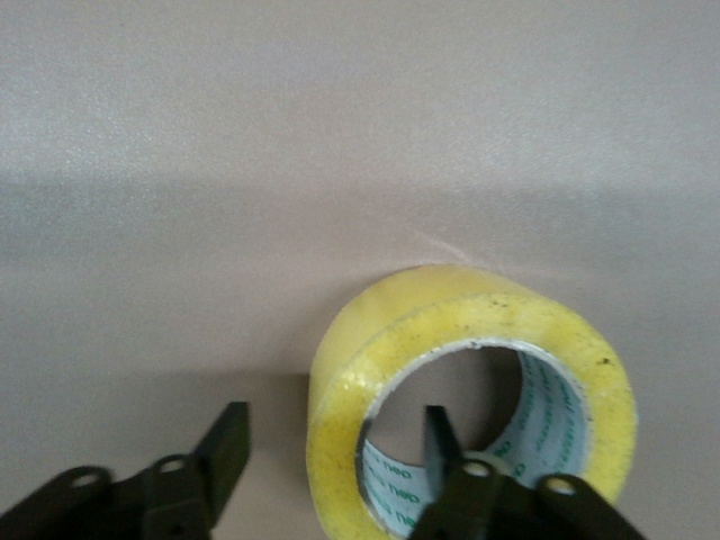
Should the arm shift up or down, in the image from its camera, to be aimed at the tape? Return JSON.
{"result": "up"}
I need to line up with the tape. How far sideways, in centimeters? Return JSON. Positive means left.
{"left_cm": -8.4}
